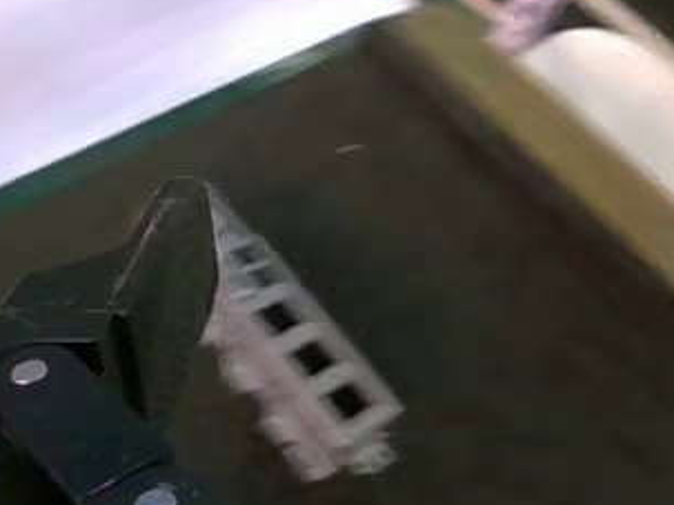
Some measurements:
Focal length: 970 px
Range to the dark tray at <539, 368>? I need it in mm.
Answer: 438
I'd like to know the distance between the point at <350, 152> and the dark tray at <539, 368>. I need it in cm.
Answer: 13.5
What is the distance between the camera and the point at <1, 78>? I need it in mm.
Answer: 590
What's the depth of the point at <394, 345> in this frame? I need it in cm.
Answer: 42.5
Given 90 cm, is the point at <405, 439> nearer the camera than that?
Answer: Yes
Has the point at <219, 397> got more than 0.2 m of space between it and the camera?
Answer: Yes
